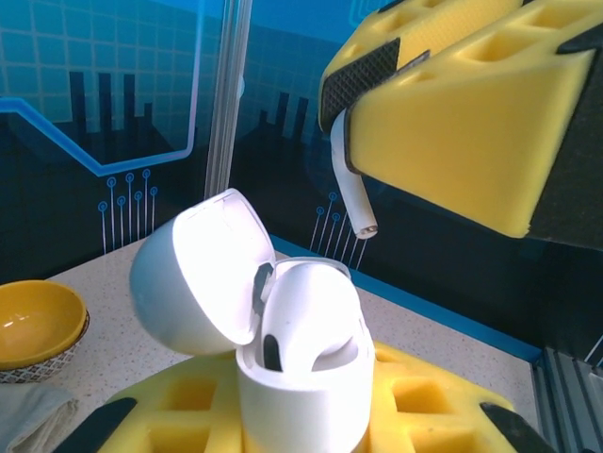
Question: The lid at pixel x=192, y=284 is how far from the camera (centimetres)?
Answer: Around 4.5 centimetres.

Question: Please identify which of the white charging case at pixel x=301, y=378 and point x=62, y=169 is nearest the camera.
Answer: It's the white charging case at pixel x=301, y=378.

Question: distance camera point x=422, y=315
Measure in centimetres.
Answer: Roughly 67.7 centimetres.

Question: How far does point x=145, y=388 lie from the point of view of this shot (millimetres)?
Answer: 64 millimetres from the camera.

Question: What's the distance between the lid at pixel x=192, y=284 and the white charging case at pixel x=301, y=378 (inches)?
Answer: Looks like 0.7 inches.

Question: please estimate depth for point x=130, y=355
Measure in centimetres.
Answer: 45.7 centimetres.

